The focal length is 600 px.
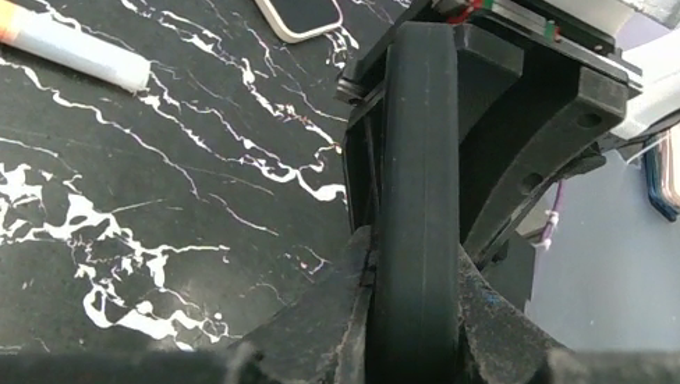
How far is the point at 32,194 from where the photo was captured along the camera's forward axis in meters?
0.336

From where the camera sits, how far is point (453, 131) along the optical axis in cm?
10.0

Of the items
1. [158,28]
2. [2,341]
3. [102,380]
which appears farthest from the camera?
[158,28]

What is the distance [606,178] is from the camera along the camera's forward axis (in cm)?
77.0

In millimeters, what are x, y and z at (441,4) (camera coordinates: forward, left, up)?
(178, -31, 57)

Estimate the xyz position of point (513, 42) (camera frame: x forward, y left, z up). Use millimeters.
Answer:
(174, -52, 45)

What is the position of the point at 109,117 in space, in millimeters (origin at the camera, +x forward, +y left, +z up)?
(377, 136, 45)

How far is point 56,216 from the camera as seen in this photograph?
0.339 metres

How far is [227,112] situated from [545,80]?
28.4cm

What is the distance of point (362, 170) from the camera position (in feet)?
0.809

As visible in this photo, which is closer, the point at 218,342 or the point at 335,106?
the point at 218,342

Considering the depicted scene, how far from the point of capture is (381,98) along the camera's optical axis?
0.221m

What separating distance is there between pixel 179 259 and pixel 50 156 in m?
0.089

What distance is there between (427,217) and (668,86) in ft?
1.464

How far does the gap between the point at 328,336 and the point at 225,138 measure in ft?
1.158

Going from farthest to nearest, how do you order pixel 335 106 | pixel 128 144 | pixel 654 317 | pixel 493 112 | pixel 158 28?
pixel 654 317 > pixel 335 106 > pixel 158 28 > pixel 128 144 > pixel 493 112

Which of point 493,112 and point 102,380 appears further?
point 493,112

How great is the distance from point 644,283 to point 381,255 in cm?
75.9

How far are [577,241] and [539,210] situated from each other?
0.076 m

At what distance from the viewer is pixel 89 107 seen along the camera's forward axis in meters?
0.372

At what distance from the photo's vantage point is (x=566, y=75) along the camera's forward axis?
182 mm

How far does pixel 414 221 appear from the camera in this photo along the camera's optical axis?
0.293 ft

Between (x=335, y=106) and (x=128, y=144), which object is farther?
(x=335, y=106)
